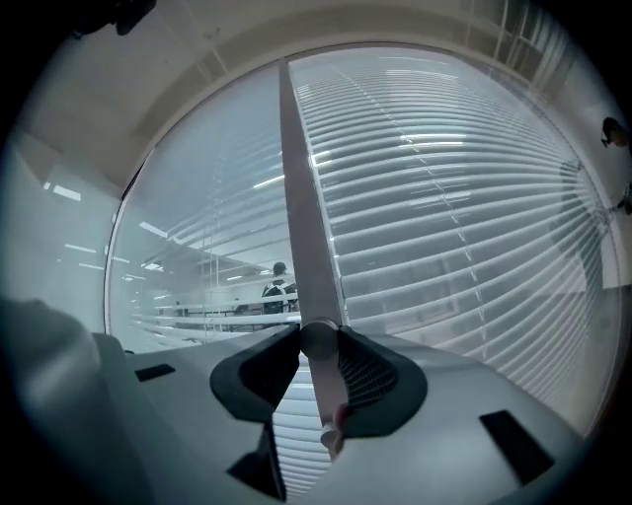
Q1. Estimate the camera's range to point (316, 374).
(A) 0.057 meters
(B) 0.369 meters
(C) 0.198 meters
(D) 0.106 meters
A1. (D)

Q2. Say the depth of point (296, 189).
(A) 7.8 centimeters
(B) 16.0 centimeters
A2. (B)

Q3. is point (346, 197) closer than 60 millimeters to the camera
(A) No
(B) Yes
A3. (A)

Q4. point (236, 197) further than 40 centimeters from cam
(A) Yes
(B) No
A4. (B)

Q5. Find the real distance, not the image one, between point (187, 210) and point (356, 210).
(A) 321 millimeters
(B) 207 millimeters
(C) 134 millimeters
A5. (A)

